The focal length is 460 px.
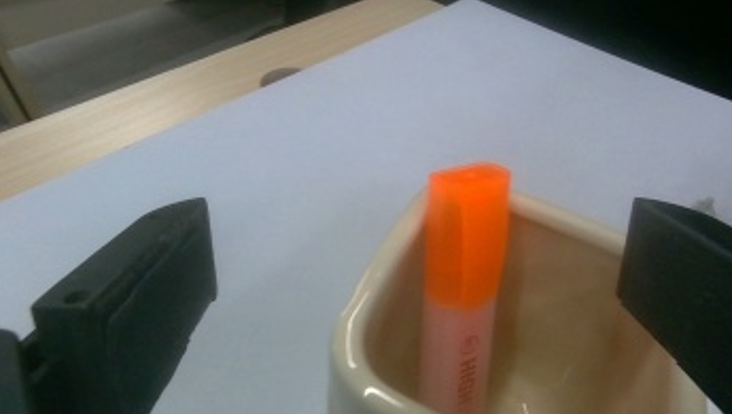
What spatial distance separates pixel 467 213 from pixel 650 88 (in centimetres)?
36.6

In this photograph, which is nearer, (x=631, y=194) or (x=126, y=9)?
(x=631, y=194)

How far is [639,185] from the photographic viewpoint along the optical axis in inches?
12.26

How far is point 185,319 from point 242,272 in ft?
0.550

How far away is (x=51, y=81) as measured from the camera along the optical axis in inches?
57.31

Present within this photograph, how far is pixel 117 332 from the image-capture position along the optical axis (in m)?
0.062

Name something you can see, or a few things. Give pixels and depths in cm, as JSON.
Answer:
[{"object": "orange highlighter", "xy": [465, 289], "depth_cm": 13.6}]

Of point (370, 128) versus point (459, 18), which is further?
point (459, 18)

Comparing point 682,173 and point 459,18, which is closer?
point 682,173

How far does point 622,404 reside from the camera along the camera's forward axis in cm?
14.7

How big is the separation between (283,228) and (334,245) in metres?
0.032

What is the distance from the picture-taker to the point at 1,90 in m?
1.190

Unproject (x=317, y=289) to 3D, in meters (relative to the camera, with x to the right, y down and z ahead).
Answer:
(-0.025, 0.043, 0.240)

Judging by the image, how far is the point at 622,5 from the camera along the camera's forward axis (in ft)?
2.329

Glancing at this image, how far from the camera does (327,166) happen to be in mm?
306

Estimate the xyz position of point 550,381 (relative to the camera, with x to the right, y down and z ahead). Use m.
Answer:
(0.074, 0.070, 0.186)

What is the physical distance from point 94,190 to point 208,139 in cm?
7.7

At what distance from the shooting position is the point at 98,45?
5.287ft
